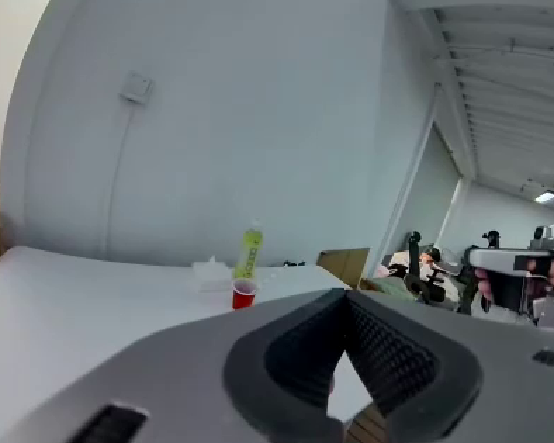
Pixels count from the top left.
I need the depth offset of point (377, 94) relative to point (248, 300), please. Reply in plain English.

Relative to the camera, point (377, 94) is deeper than point (248, 300) by 42.6 cm.

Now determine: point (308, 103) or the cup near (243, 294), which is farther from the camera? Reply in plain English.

Looking at point (308, 103) and the cup near (243, 294), the one further back is point (308, 103).

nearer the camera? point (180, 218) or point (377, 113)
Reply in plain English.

Between point (180, 218) and point (377, 113), the lens is nearest to point (180, 218).

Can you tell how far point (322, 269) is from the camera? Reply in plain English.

The scene depth at point (322, 269) is 98.6 cm.

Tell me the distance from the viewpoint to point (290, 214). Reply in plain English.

Point (290, 214) lies at roughly 103.9 cm from the camera.

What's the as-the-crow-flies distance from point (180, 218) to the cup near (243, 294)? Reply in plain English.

The straight-line distance between point (180, 218) and the cup near (243, 294) is 36.8 cm.

